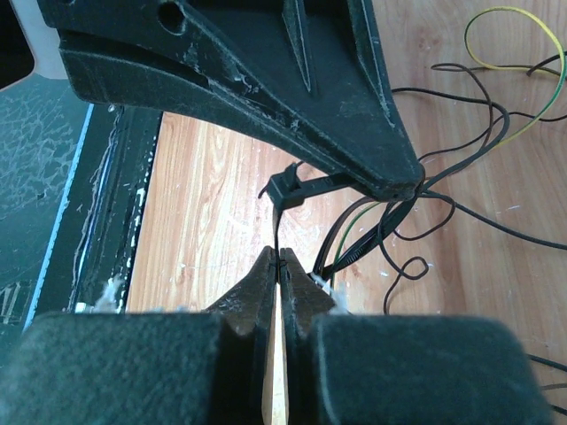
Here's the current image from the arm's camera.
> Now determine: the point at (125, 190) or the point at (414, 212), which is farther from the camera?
point at (125, 190)
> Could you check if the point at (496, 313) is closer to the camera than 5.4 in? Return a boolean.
false
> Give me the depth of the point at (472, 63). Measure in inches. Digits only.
10.2
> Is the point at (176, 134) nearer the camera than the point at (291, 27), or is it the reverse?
point at (291, 27)
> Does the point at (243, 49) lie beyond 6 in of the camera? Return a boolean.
false
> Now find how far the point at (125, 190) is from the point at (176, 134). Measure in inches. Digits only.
3.2
